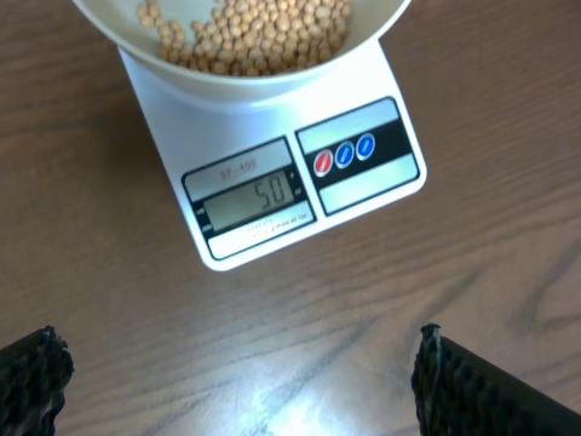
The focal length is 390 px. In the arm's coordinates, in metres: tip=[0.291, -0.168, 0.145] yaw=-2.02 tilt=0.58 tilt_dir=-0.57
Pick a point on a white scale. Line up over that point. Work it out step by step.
White scale: at (292, 164)
Where the gripper would land: (222, 300)
Error right in the picture ~ 0.041 m
Error up in the picture ~ 0.084 m
Picture right, in the arm's axes = (cos(yaw), sin(yaw)) = (cos(-2.02), sin(-2.02)) = (-0.434, -0.901)
Picture up, in the arm's axes = (-sin(yaw), cos(yaw)) = (0.901, -0.434)
Move = error right * picture right + error up * picture up = 0.041 * (-0.434, -0.901) + 0.084 * (0.901, -0.434) = (0.058, -0.073) m
New position = tip + move = (0.291, -0.168) + (0.058, -0.073) = (0.349, -0.241) m
Distance to move = sqrt(0.058**2 + (-0.073)**2) = 0.093 m
Lined up before moving (within 0.02 m)? 0.093 >= 0.02, so no
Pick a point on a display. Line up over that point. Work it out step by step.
Display: at (262, 195)
Where the gripper would land: (222, 300)
Error right in the picture ~ 0.022 m
Error up in the picture ~ 0.064 m
Picture right, in the arm's axes = (cos(yaw), sin(yaw)) = (cos(-2.02), sin(-2.02)) = (-0.434, -0.901)
Picture up, in the arm's axes = (-sin(yaw), cos(yaw)) = (0.901, -0.434)
Move = error right * picture right + error up * picture up = 0.022 * (-0.434, -0.901) + 0.064 * (0.901, -0.434) = (0.048, -0.048) m
New position = tip + move = (0.291, -0.168) + (0.048, -0.048) = (0.339, -0.216) m
Distance to move = sqrt(0.048**2 + (-0.048)**2) = 0.068 m
Lined up before moving (within 0.02 m)? 0.068 >= 0.02, so no
